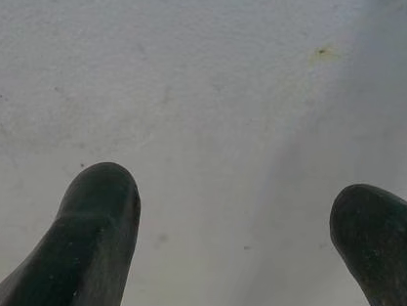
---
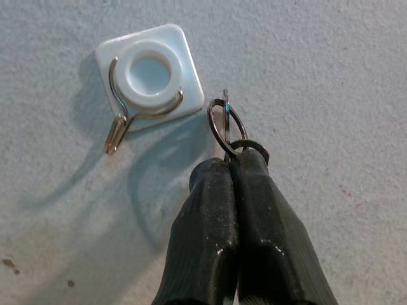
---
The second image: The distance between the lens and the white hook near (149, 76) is 11.8 centimetres.
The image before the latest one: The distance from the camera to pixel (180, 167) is 34.6 centimetres.
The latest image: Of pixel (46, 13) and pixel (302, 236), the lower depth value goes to pixel (302, 236).
